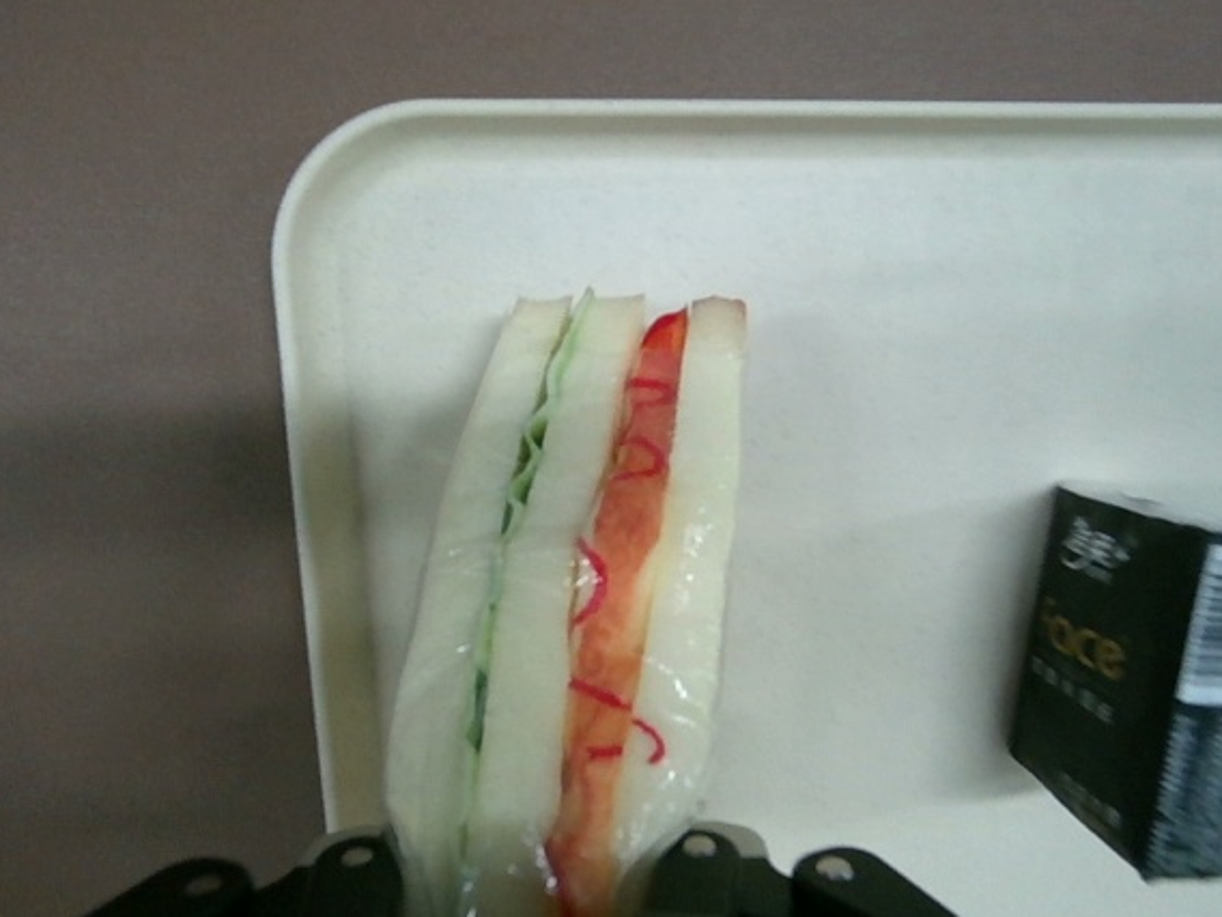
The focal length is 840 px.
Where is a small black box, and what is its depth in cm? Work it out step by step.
Location: (1164, 612)
Opposite edges: (1115, 849), (1184, 515)
Apparent span = sqrt((1184 - 1115)**2 + (849 - 515)**2) = 341 px
True span ~ 7.2 cm
Depth = focal length * true span / apparent span = 840 * 7.2 / 341 = 17.7 cm
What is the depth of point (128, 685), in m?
0.19
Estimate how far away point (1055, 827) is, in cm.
22.2
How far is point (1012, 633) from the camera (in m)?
0.21
